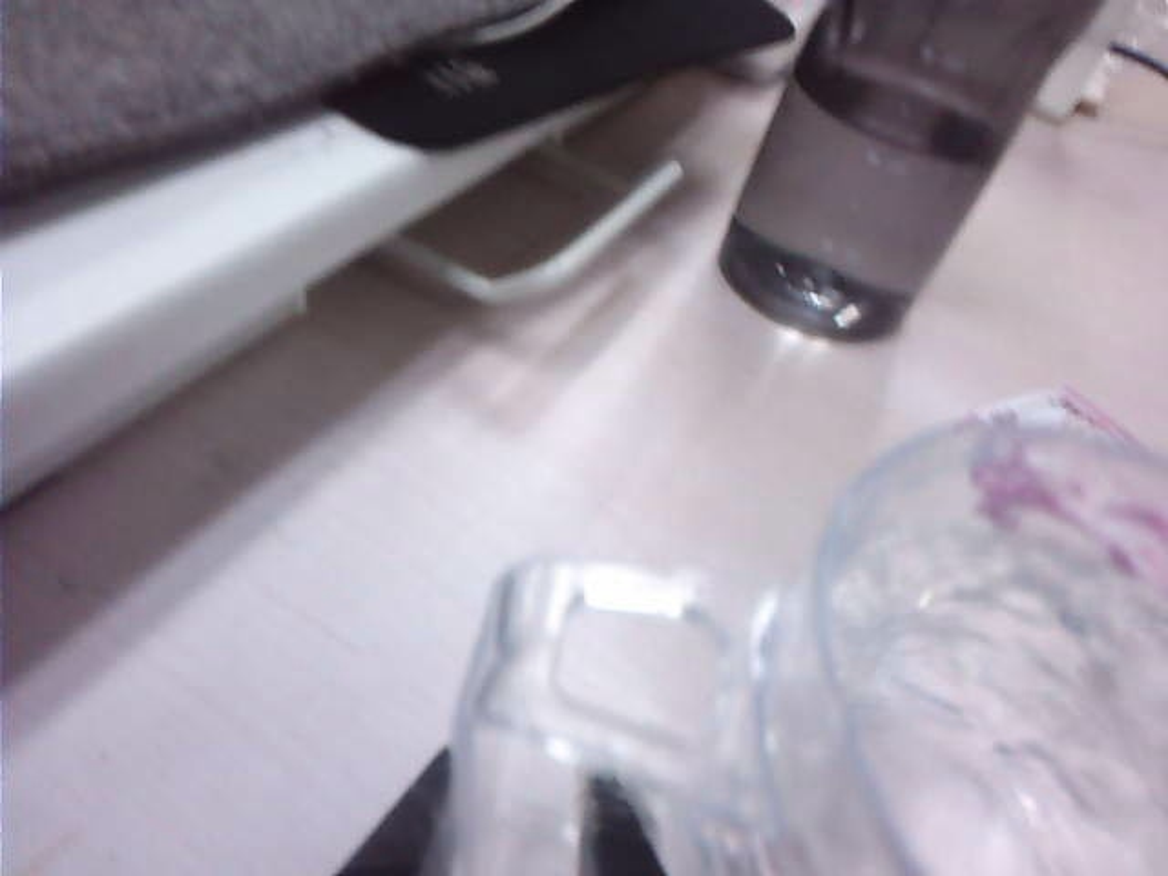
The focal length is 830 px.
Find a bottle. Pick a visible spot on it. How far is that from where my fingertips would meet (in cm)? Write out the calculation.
Where the fingertips would meet: at (518, 772), depth ≈ 9.5 cm
Bottle: at (876, 165), depth ≈ 24.4 cm
Forward = object depth - fingertip depth = 24.4 - 9.5 = 14.9 cm
Right of the fingertips ≈ 9.0 cm
Down from the fingertips ≈ -11.9 cm
Distance = sqrt(forward^2 + right^2 + down^2) = sqrt(14.9^2 + 9.0^2 + (-11.9)^2) = 21.1 cm
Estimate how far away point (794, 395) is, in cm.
25.5
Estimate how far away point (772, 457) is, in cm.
23.3
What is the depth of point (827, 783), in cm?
16.5
